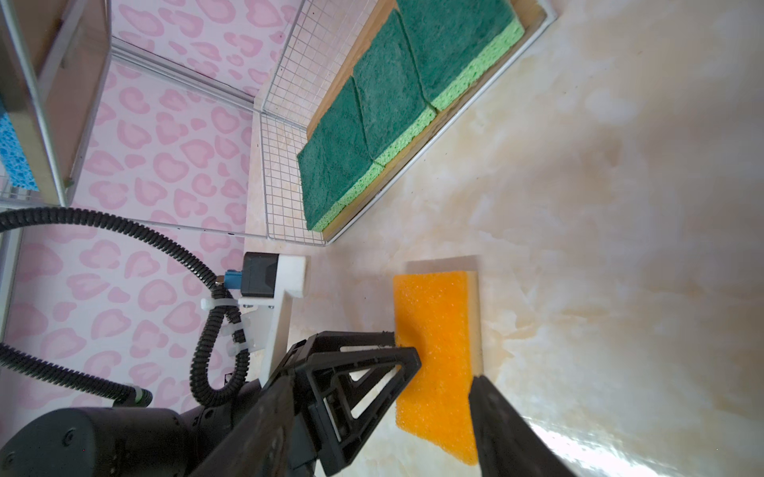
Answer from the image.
| the sponge seen at (436,299) separation from fingertips | 0.115 m |
